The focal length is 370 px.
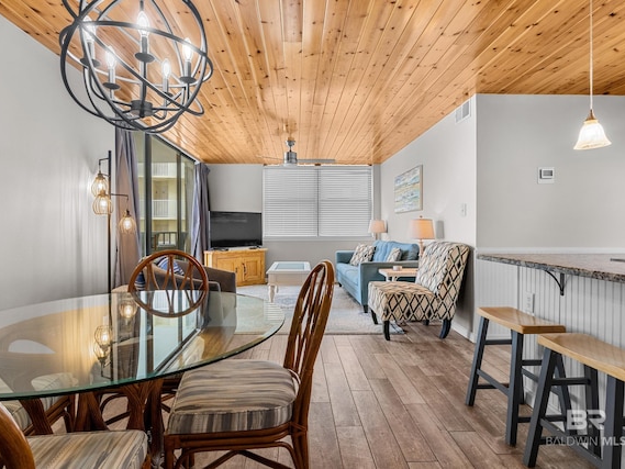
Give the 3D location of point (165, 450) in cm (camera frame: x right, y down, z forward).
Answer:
(-47, 69, 116)

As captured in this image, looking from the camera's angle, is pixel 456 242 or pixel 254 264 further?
pixel 254 264

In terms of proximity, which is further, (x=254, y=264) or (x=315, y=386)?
(x=254, y=264)

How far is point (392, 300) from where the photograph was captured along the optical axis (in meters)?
3.53

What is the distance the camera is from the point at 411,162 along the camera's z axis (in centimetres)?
548

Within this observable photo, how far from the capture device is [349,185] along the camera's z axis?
7.51 m

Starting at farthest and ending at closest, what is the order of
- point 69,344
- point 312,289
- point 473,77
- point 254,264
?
point 254,264 → point 473,77 → point 312,289 → point 69,344

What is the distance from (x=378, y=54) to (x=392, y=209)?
13.1 feet

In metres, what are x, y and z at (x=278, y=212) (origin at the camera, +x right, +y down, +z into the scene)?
(-0.69, -0.44, 7.38)

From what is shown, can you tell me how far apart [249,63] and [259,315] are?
205cm

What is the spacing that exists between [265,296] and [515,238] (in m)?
3.74

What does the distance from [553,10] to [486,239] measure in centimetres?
195

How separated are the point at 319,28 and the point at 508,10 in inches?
43.1

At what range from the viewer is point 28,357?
108cm

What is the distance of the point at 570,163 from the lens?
3496 mm

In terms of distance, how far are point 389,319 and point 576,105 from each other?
2.67 m

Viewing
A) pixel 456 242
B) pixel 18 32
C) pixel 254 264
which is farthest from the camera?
pixel 254 264

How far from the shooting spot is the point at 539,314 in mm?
2250

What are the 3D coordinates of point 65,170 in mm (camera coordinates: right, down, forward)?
(-1884, -485, 2758)

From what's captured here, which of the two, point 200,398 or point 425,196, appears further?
point 425,196

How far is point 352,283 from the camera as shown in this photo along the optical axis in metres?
5.09

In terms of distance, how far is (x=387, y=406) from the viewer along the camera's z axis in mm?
2267

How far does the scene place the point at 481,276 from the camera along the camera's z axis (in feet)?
11.5
